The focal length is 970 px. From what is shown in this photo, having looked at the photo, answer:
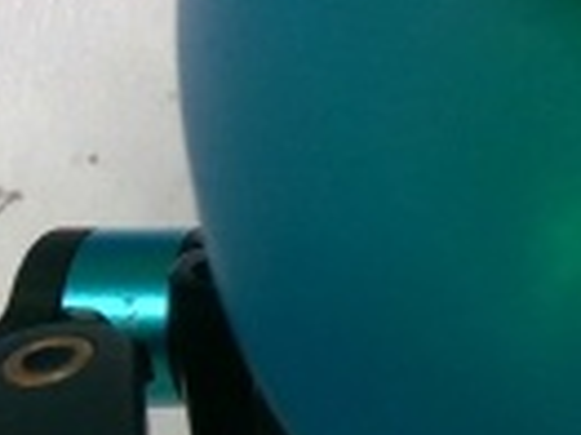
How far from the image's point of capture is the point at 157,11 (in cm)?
23.1

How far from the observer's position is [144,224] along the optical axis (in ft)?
0.71

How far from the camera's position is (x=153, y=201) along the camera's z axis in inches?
8.58

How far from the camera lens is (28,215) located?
0.725ft
